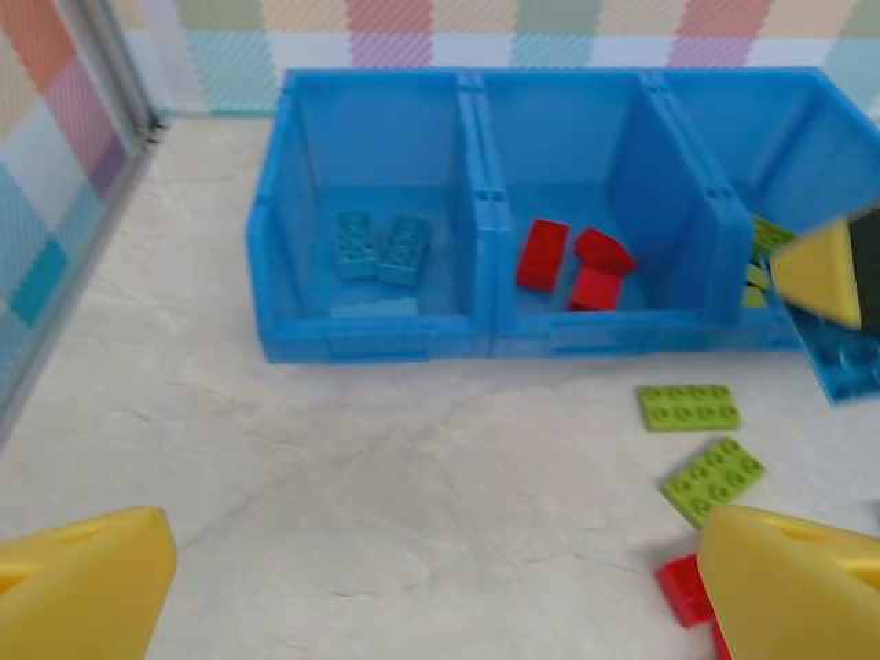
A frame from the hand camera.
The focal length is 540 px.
Operator: In a horizontally flipped, selfie-style version of this photo, is the green brick at <725, 470> on the right or left?
A) left
B) right
Robot: A)
Operator: To grab the blue brick at <404, 250> from the side while staying clear of the green brick at <725, 470>, approach from its right or left side, camera's view?
A) right
B) left
Robot: B)
Operator: Does nudging the blue brick at <404, 250> on its right side, as the camera sees it, move it closer or farther, relative to the red lego at <542, 257>?
A) farther
B) closer
Robot: A)
